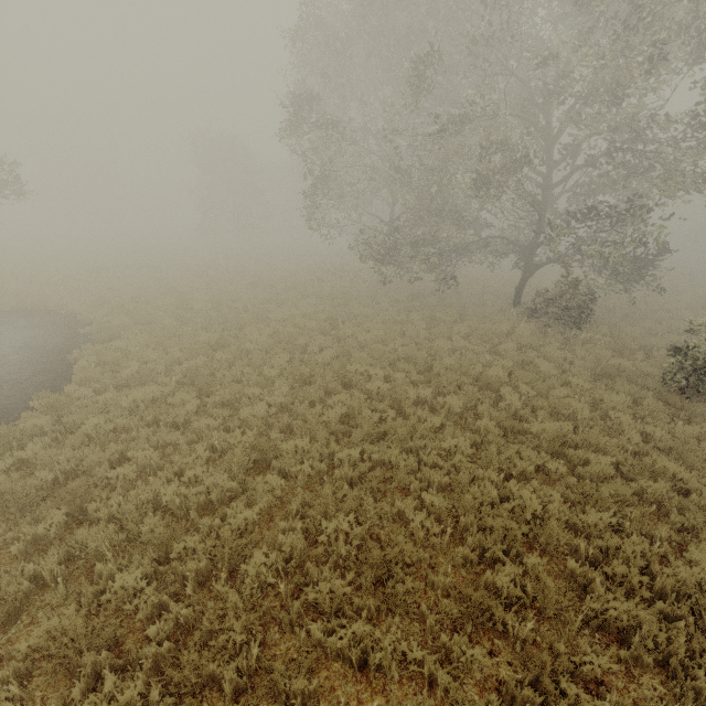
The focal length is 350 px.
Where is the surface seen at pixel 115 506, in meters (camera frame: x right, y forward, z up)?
(-3.84, 5.71, -2.49)

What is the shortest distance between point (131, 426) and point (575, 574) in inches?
347

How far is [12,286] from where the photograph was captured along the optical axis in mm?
18625

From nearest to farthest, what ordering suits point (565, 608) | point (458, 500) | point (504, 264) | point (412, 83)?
point (565, 608) < point (458, 500) < point (412, 83) < point (504, 264)

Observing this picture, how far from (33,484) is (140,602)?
2.89 metres

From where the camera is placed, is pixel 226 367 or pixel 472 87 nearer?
pixel 226 367

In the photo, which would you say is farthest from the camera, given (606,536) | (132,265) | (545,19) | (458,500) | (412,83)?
(132,265)

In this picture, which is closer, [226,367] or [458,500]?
[458,500]

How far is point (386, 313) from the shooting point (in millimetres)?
16547

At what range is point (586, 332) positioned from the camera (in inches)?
571

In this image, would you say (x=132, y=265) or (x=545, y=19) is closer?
(x=545, y=19)

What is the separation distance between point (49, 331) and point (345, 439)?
14121mm

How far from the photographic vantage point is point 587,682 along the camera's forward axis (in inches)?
158

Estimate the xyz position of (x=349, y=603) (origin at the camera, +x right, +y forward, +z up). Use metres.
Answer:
(-0.05, 4.59, -3.27)

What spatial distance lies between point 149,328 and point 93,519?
8.66 metres

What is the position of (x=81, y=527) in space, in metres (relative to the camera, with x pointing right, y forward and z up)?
(-4.04, 5.24, -2.59)

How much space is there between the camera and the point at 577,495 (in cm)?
648

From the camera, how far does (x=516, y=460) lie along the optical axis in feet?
23.2

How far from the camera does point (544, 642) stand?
4379mm

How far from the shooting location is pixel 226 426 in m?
8.35

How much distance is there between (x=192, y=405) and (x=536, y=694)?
843 centimetres
